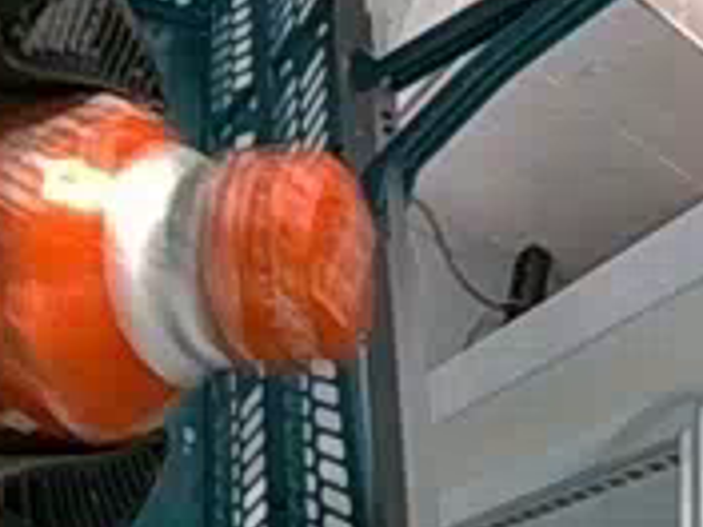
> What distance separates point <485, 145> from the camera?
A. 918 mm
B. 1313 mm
B
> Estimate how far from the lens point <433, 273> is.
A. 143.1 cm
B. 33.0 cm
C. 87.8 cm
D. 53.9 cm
A
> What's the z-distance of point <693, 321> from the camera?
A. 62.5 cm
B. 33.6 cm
B
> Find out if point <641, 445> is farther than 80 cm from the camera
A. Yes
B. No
B
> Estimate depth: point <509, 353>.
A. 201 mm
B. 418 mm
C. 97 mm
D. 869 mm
B
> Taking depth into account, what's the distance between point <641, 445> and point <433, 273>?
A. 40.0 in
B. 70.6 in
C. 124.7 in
A
